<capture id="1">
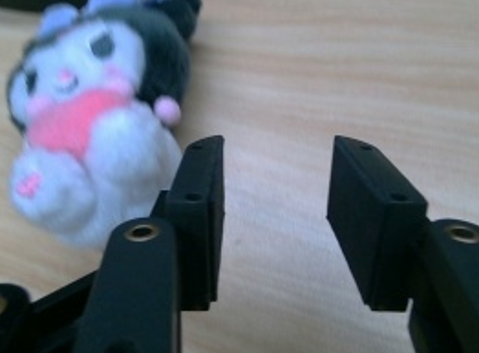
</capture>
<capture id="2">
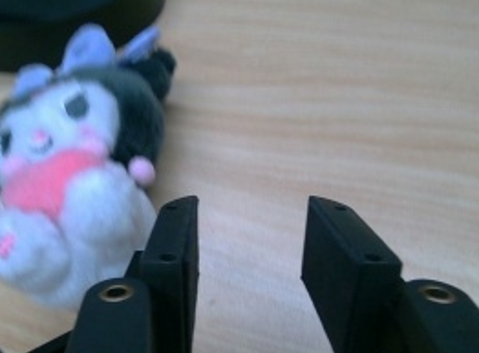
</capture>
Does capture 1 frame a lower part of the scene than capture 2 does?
yes
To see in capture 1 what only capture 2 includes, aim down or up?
up
